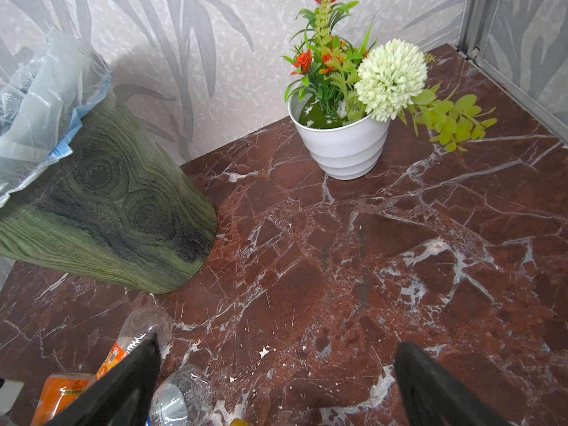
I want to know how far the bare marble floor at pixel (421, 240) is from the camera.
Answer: 29.6 centimetres.
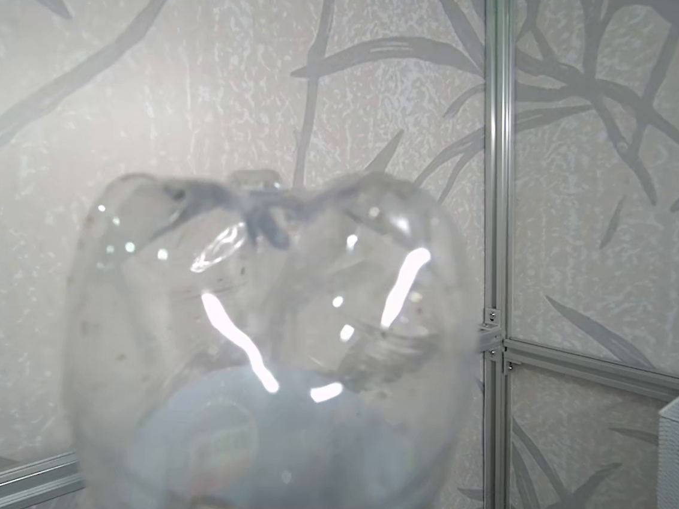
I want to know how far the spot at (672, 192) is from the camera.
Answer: 61.3 centimetres.
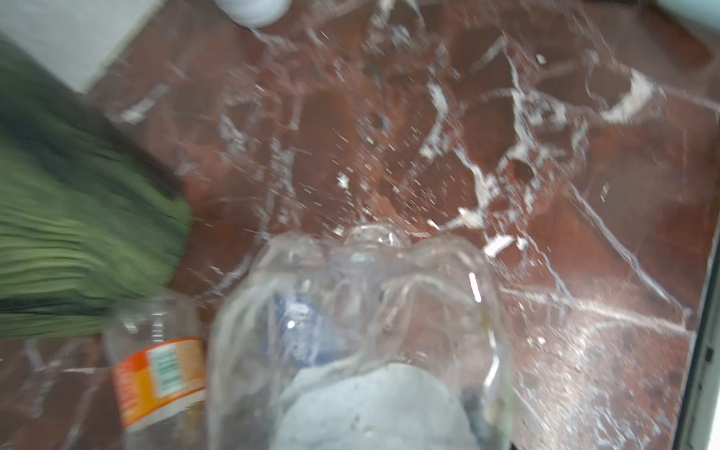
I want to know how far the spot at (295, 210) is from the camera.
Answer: 30.8 centimetres.
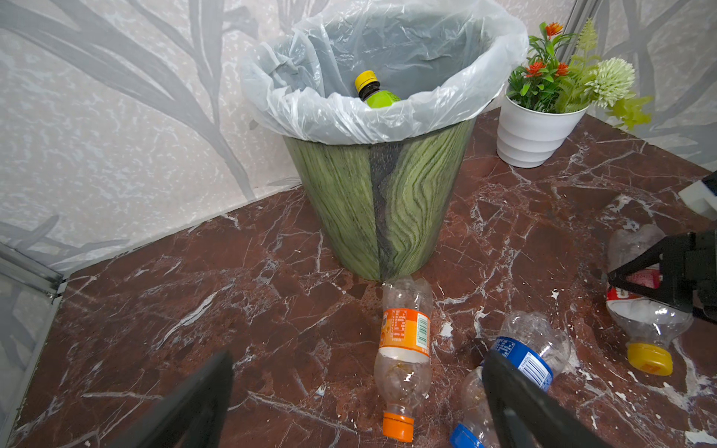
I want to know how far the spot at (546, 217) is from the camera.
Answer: 42.0 centimetres.
